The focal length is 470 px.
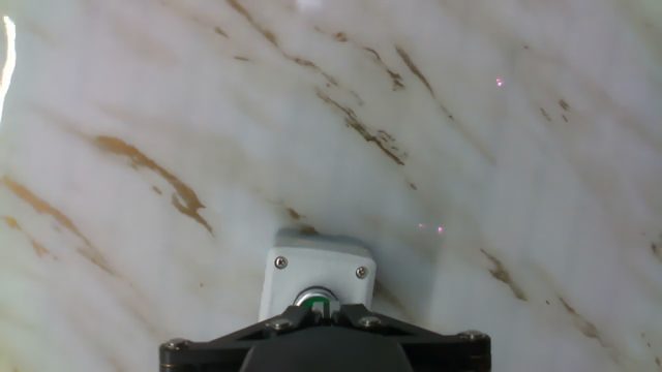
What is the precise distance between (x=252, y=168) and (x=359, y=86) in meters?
0.102

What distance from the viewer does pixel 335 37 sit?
350 millimetres

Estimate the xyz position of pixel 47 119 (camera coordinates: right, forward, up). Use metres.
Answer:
(-0.207, 0.338, 0.045)

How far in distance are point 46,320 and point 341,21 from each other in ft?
1.025

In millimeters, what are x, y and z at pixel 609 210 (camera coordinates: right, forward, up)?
(220, 375, -23)

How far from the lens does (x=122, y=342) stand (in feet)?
1.153

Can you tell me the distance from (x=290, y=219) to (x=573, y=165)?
0.227m

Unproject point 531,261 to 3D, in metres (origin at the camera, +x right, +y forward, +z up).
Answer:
(0.156, 0.372, -0.064)

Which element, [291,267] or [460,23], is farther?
[460,23]

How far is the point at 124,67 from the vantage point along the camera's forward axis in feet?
1.116

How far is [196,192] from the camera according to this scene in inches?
13.74

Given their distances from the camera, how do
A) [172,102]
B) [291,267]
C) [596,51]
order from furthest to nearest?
1. [596,51]
2. [172,102]
3. [291,267]

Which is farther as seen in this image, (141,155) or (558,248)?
(558,248)

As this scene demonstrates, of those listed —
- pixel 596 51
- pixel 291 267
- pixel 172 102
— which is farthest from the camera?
pixel 596 51

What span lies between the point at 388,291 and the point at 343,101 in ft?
0.496

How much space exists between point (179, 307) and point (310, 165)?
0.145 meters

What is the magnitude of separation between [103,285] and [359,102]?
0.769 feet

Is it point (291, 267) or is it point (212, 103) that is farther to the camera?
point (212, 103)

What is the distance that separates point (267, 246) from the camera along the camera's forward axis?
1.166 ft

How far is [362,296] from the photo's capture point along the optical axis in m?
0.290

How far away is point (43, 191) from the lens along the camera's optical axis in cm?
34.1

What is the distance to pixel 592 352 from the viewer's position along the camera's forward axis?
1.249 feet

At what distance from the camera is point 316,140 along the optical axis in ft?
1.161
